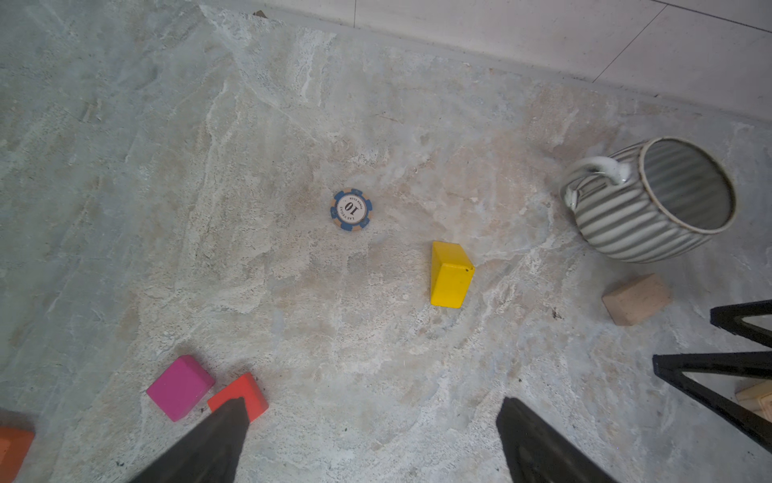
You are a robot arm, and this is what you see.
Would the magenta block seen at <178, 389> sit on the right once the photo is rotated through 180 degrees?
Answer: yes
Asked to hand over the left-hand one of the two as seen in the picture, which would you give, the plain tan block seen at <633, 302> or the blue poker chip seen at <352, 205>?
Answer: the blue poker chip
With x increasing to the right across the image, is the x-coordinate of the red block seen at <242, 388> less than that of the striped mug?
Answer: yes
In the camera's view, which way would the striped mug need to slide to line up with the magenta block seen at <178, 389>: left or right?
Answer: left
